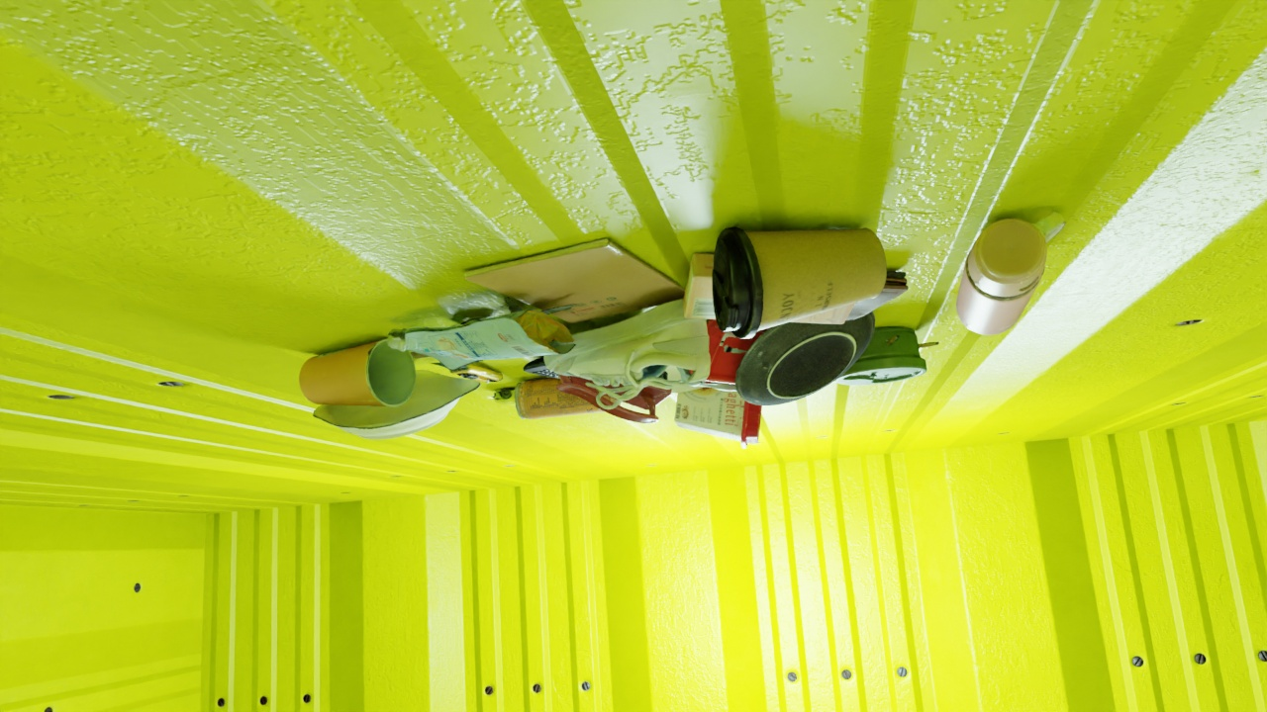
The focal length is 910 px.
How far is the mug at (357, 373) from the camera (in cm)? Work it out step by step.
Edge pixels: (299, 373), (416, 373)
True size parallel to the image plane ≈ 13.6 cm
Size in pixels = 416 - 299 = 117 px
Depth = focal length * true size / size in pixels = 910 * 13.6 / 117 = 105.8 cm
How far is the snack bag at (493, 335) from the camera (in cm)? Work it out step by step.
Edge pixels: (398, 350), (559, 320)
True size parallel to the image plane ≈ 17.0 cm
Size in pixels = sqrt((559 - 398)^2 + (350 - 320)^2) = 164 px
Depth = focal length * true size / size in pixels = 910 * 17.0 / 164 = 94.3 cm
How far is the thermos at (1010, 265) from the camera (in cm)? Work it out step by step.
Edge pixels: (1038, 212), (985, 335)
True size parallel to the image plane ≈ 12.5 cm
Size in pixels = sqrt((1038 - 985)^2 + (335 - 212)^2) = 134 px
Depth = focal length * true size / size in pixels = 910 * 12.5 / 134 = 84.9 cm
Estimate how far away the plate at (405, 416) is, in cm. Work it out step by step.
Edge pixels: (341, 428), (476, 380)
True size parallel to the image plane ≈ 17.0 cm
Size in pixels = sqrt((476 - 341)^2 + (428 - 380)^2) = 143 px
Depth = focal length * true size / size in pixels = 910 * 17.0 / 143 = 108.2 cm
